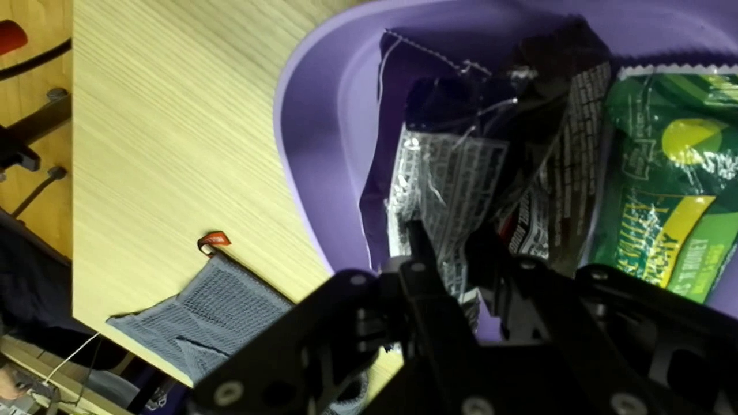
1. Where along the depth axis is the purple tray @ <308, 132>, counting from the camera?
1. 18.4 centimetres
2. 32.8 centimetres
1
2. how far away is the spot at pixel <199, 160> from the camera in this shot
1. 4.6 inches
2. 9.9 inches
2
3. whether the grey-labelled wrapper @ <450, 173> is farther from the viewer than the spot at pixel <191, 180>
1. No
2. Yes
1
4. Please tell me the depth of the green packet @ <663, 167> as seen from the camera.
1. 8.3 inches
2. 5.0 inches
2
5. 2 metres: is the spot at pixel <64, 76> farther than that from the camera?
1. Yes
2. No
2
